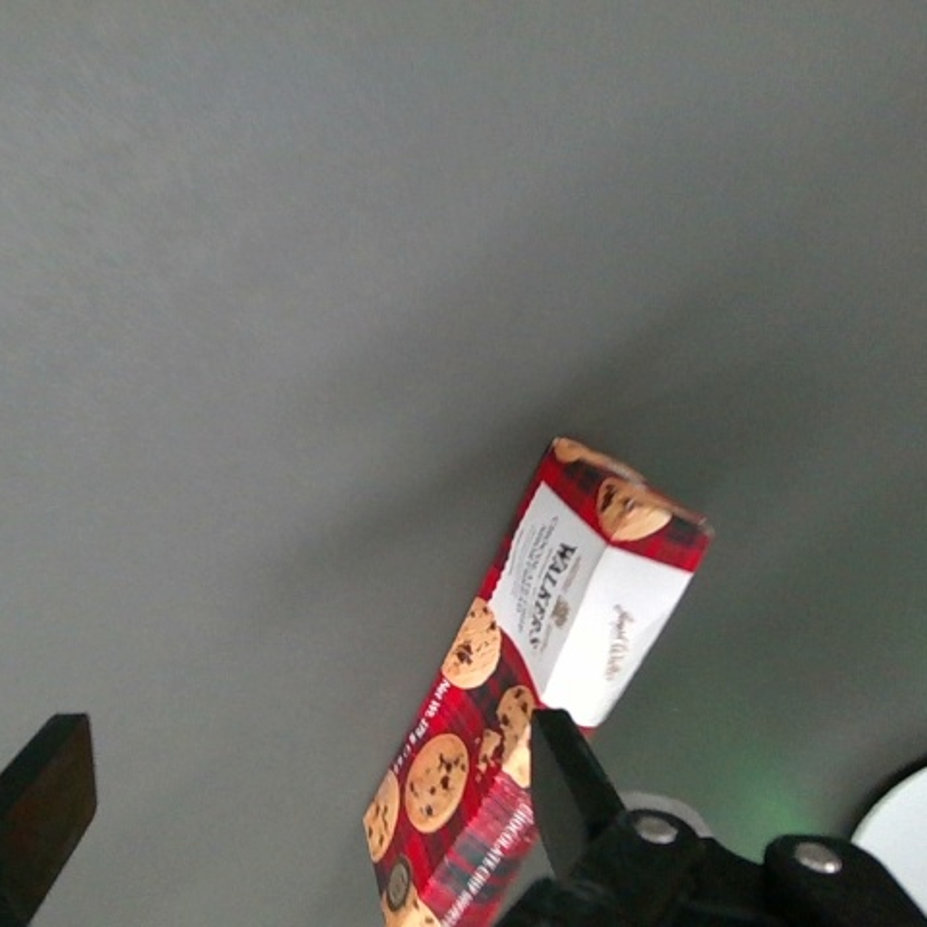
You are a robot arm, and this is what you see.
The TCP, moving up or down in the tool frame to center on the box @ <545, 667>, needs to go 2.0 in down.
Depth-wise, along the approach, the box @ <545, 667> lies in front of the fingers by 5.4 in.
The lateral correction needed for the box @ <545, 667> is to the right.
